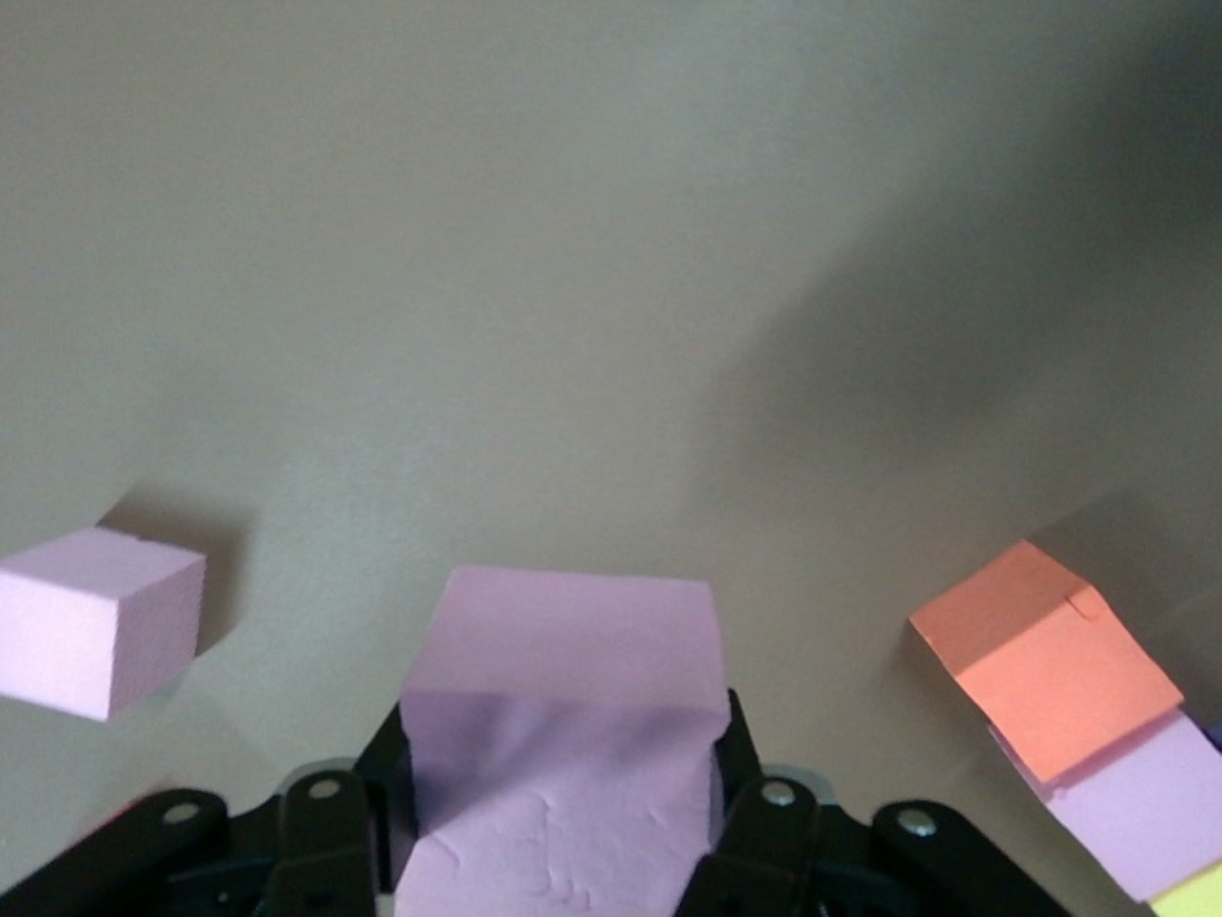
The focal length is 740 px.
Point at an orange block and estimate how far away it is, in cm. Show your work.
Pixel: (1028, 639)
Opposite edges: (983, 710), (1109, 607)
Size in the image = √((1109 - 983)² + (710 - 607)²) = 163 px
Real size ≈ 6.0 cm
Depth = focal length × real size / size in the image = 740 × 6.0 / 163 = 27.2 cm
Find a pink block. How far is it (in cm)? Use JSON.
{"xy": [100, 602], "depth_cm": 31.5}
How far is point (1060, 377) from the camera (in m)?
0.310
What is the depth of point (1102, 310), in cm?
30.3
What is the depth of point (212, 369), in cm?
34.7
